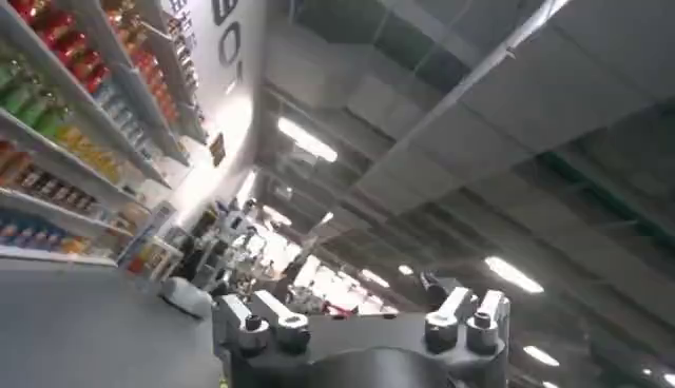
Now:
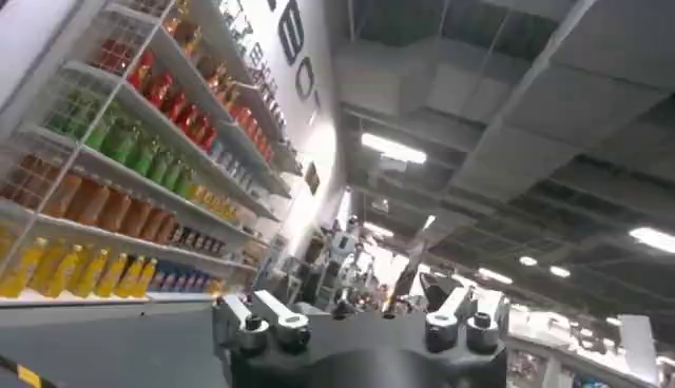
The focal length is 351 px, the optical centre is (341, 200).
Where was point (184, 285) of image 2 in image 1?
[28, 239]
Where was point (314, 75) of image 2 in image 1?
[242, 44]
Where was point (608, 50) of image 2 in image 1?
[502, 104]
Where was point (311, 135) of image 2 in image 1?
[225, 105]
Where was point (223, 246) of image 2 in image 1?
[93, 202]
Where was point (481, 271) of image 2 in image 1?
[364, 272]
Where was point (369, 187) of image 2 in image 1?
[276, 172]
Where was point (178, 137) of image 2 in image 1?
[52, 65]
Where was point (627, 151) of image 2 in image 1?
[498, 192]
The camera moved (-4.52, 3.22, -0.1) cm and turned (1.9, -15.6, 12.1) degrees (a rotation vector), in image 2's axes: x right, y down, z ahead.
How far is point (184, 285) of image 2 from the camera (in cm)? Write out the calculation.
Match in image 1: (28, 239)
Lens distortion: small
With the camera's turn undone = (28, 239) rotated by (-1.9, 15.6, -12.1) degrees = (180, 289)
Disparity in x = 180 − 184 = -4 px, too small to triangulate
Estimated depth ≈ 308.0 cm
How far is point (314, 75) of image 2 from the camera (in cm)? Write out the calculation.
Match in image 1: (242, 44)
Lens distortion: small
With the camera's turn undone = (242, 44) rotated by (-1.9, 15.6, -12.1) degrees = (313, 78)
Disparity in y = 78 − 75 = 3 px, too small to triangulate
Estimated depth ≈ 499.8 cm
